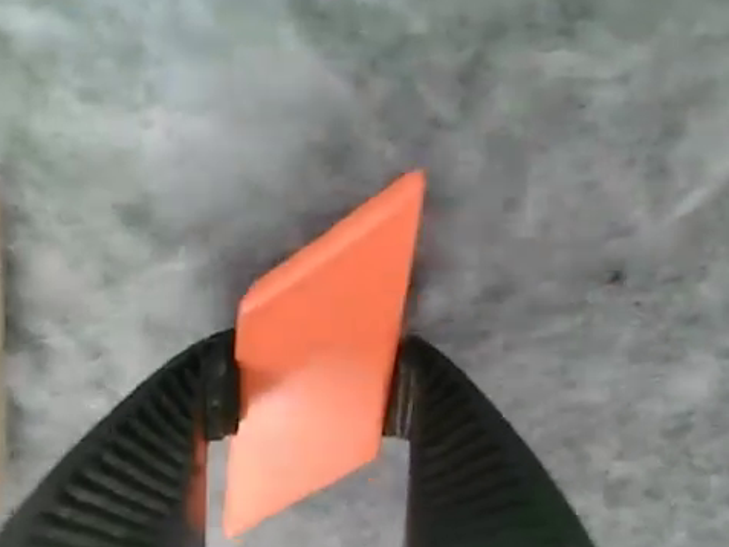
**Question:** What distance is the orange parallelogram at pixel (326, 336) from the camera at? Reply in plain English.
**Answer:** 11.0 cm from the camera.

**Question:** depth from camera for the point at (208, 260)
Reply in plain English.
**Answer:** Its depth is about 11.4 cm.

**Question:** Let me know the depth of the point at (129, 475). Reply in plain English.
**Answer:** Estimated at 9.0 cm.

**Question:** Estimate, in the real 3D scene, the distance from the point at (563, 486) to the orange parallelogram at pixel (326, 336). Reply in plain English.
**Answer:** Looks like 6.0 cm.

